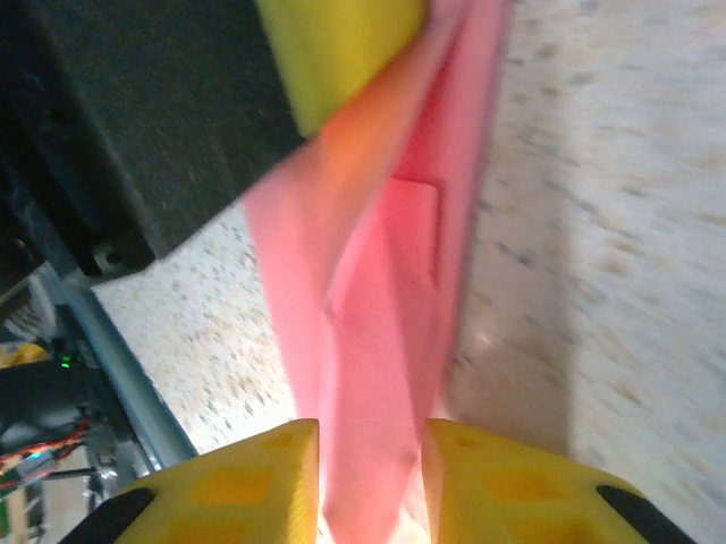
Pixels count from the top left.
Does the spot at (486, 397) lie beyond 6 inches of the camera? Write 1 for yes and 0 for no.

0

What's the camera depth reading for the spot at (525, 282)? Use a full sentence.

In camera coordinates, the spot at (525, 282) has a depth of 3.2 inches.

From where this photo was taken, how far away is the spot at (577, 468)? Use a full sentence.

From the viewpoint of this photo, the spot at (577, 468) is 2.7 inches away.

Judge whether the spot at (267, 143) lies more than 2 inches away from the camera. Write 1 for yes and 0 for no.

1

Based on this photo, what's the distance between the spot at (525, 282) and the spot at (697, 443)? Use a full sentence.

The actual distance between the spot at (525, 282) and the spot at (697, 443) is close to 1.4 inches.

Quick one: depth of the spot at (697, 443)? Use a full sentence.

The depth of the spot at (697, 443) is 2.5 inches.

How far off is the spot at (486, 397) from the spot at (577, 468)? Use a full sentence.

The real-world distance between the spot at (577, 468) and the spot at (486, 397) is approximately 0.9 inches.

